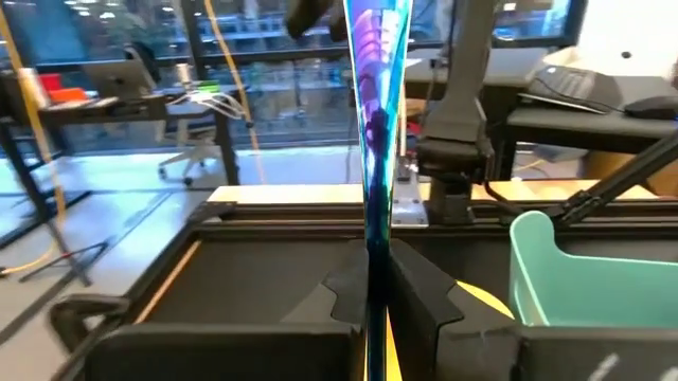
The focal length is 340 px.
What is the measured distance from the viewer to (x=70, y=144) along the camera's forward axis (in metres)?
3.159

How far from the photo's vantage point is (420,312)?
2.64 inches

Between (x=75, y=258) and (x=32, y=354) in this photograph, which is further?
(x=75, y=258)

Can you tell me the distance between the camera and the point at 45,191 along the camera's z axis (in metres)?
2.467

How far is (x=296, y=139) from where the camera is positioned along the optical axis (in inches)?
126.32

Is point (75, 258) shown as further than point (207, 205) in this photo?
Yes

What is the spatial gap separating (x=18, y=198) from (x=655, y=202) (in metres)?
3.630

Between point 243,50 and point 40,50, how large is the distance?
1767 mm

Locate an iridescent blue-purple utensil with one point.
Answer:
(373, 126)

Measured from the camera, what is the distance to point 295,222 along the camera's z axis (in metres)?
0.488

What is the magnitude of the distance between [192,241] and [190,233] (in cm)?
1.2

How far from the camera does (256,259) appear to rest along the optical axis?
438mm

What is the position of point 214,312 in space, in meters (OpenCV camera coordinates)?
(-0.135, 0.125, 0.360)

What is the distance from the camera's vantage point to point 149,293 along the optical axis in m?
0.380

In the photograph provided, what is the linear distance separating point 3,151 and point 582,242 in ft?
9.125

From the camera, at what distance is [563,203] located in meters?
0.444

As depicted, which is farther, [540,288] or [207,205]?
[207,205]

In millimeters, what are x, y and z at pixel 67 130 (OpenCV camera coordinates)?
(-2518, -581, 3105)
